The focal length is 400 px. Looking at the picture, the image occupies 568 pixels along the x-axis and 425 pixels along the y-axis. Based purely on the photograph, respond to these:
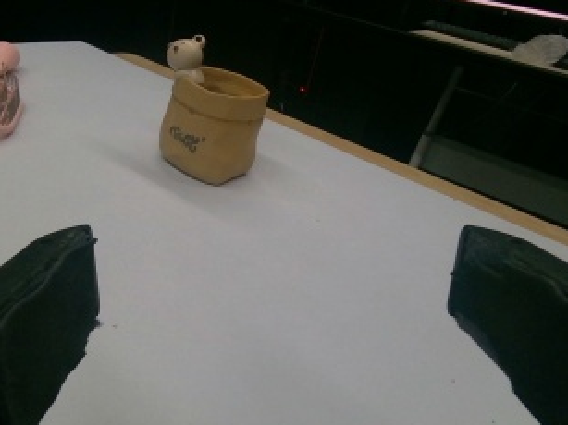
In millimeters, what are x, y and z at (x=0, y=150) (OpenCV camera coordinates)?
(-226, -50, 297)

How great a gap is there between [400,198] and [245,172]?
0.154m

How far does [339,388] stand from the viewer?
0.646 ft

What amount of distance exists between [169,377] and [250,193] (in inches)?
7.39

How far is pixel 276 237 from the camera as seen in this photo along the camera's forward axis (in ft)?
0.958

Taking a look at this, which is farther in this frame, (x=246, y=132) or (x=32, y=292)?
(x=246, y=132)

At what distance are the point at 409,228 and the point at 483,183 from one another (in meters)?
1.422

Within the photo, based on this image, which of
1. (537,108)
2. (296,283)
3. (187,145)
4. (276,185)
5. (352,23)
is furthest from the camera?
(537,108)

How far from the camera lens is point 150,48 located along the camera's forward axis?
1.464 metres

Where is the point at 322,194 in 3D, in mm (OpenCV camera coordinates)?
(34, -16, 368)

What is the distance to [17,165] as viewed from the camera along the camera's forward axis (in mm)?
287

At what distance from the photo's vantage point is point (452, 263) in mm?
324

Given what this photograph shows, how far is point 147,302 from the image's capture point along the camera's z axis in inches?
8.24

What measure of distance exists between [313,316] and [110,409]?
119mm

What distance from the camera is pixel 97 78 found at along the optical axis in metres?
0.495

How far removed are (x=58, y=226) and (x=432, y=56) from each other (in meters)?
1.030

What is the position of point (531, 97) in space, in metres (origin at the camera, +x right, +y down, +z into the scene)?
(0.842, -0.396, 1.474)

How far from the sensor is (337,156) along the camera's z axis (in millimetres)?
457

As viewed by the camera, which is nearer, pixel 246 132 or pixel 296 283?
pixel 296 283

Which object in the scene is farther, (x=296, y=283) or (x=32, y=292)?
(x=296, y=283)

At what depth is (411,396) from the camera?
0.205m

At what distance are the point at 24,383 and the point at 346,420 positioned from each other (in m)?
0.158

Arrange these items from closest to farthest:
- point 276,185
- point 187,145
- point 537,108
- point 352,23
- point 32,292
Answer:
point 32,292
point 187,145
point 276,185
point 352,23
point 537,108
